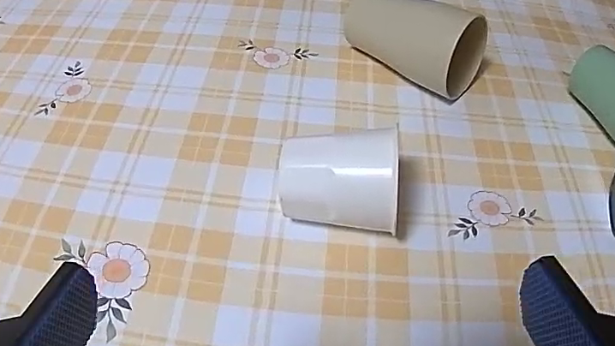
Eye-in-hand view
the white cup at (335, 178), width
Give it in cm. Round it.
7 cm
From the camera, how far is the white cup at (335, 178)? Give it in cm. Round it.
28 cm
